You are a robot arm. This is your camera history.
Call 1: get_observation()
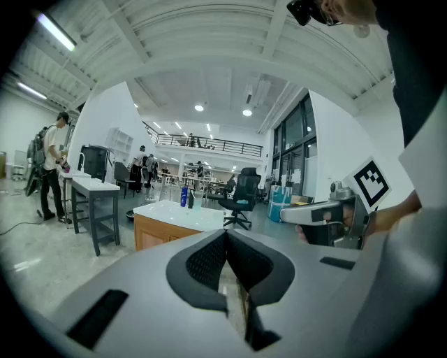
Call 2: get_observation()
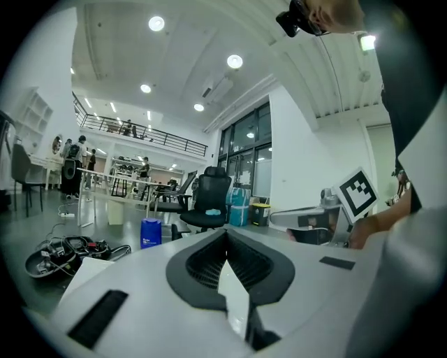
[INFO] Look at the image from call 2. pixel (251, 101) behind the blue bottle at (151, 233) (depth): 3.51 m
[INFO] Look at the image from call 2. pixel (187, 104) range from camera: 4.93 m
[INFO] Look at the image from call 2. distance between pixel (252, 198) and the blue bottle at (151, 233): 2.99 m
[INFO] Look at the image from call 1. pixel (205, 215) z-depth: 0.79 m
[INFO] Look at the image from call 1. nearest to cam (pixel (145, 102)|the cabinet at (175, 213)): the cabinet at (175, 213)
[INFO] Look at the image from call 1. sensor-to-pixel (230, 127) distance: 6.57 m
